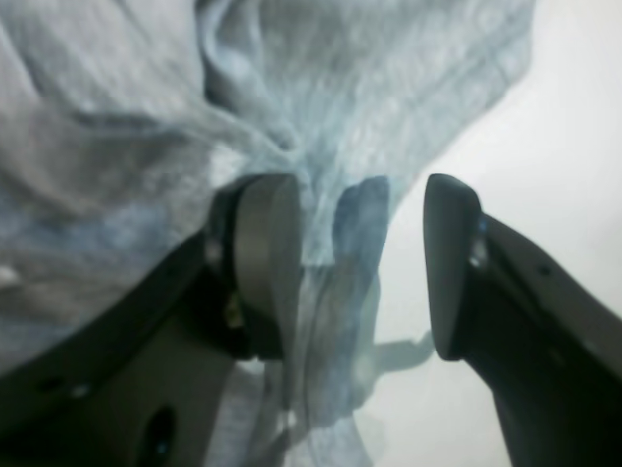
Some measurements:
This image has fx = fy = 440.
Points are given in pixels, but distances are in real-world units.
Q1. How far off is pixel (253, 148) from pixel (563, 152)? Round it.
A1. 5 in

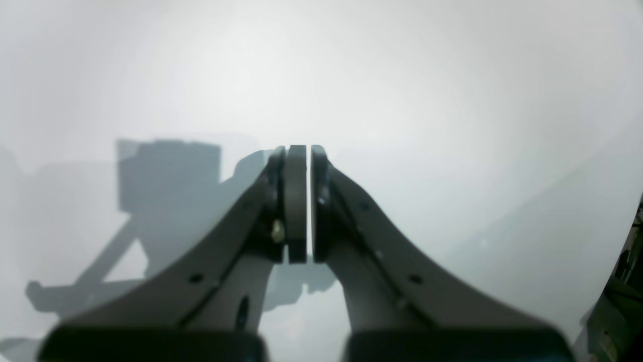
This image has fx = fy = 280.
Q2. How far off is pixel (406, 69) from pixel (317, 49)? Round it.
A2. 2 in

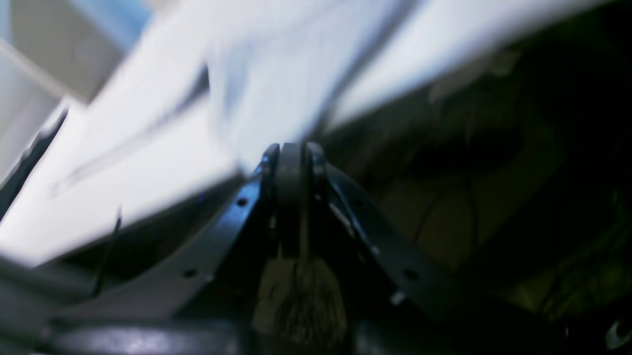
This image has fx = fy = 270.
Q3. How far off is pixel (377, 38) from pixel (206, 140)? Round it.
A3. 7 in

